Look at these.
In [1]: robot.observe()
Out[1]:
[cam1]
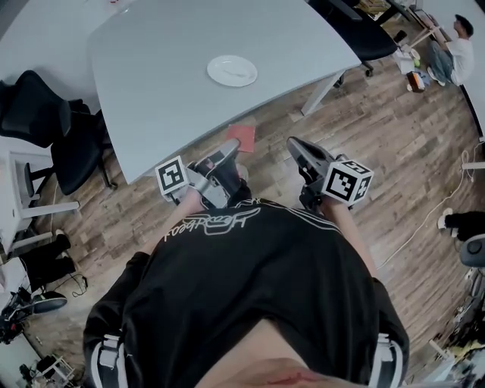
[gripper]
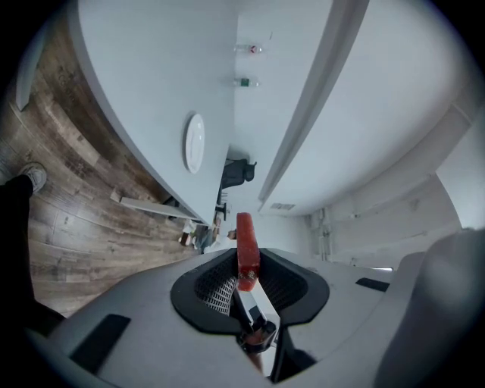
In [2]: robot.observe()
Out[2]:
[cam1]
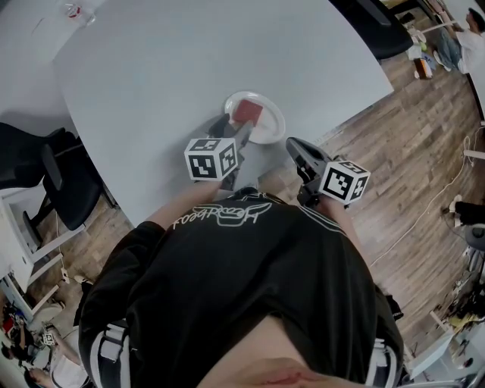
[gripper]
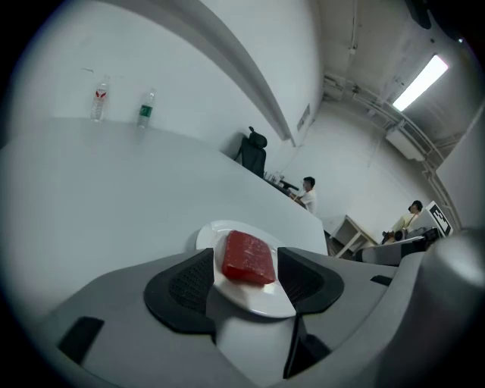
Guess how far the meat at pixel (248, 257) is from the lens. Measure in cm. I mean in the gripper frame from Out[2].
12 centimetres
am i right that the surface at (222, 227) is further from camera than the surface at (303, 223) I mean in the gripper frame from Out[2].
No
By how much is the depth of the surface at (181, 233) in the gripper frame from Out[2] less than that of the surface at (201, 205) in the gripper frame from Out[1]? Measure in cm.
34 centimetres
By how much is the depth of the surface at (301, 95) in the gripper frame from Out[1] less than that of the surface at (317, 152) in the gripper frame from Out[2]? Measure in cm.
162 centimetres
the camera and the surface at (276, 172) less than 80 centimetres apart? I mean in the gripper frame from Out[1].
No
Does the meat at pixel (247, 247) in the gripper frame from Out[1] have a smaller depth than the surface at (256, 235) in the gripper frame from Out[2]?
Yes
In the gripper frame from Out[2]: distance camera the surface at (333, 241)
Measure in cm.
226 centimetres
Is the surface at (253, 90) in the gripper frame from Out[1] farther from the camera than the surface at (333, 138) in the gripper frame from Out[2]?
No
